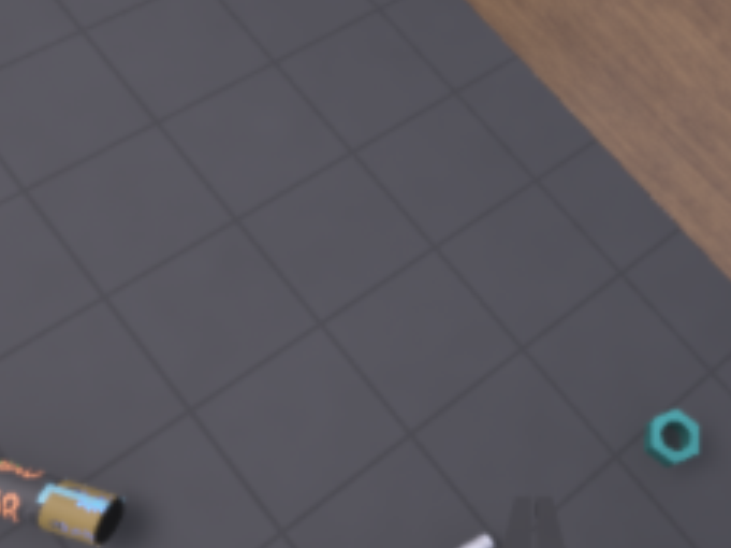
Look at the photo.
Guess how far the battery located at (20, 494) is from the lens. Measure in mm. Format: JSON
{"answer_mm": 213}

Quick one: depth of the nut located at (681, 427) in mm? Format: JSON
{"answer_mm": 216}

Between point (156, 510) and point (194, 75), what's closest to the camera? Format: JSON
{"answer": "point (156, 510)"}

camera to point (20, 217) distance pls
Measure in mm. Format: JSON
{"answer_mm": 269}

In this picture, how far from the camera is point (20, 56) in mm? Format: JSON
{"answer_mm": 298}

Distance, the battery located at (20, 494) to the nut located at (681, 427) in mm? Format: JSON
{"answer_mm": 196}

